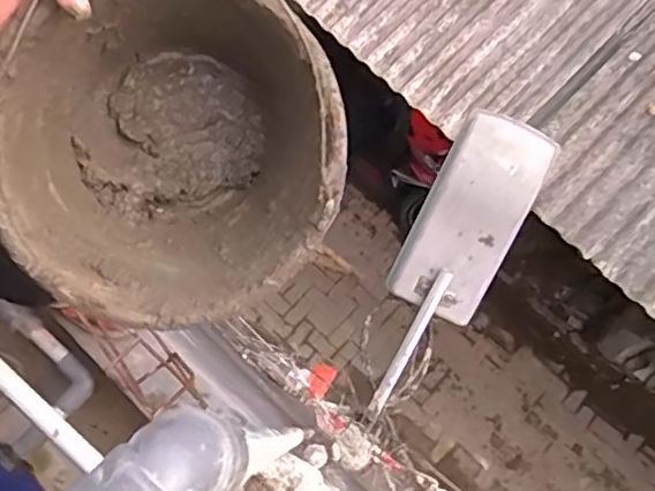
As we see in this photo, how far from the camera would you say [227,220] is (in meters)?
0.602

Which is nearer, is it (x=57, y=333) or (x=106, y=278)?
(x=106, y=278)

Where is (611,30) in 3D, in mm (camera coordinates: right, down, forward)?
(789, -597, 1837)

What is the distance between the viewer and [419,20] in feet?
6.337

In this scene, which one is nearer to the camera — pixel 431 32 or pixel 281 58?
pixel 281 58

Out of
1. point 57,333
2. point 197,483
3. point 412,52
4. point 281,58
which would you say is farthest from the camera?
point 412,52

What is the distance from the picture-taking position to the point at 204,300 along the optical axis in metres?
0.508

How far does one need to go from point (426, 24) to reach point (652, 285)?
945mm

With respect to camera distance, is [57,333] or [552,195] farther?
[552,195]

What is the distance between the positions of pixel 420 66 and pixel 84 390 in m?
1.328

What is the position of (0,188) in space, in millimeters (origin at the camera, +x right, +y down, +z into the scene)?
(-224, -39, 454)

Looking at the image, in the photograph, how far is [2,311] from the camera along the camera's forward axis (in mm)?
982

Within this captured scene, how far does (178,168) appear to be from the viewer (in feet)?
1.985

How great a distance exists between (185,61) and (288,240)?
0.206 meters

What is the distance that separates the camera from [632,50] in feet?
5.960

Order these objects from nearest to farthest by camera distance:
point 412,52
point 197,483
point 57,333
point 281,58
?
point 197,483 → point 281,58 → point 57,333 → point 412,52

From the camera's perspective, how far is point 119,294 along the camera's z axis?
498mm

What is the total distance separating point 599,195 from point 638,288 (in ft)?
0.852

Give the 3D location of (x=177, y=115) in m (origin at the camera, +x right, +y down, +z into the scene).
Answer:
(-0.136, -0.118, 0.600)

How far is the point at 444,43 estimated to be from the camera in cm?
189.8

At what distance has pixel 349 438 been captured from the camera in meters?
0.979

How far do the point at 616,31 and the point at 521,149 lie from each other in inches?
45.64

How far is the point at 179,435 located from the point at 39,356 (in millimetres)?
876
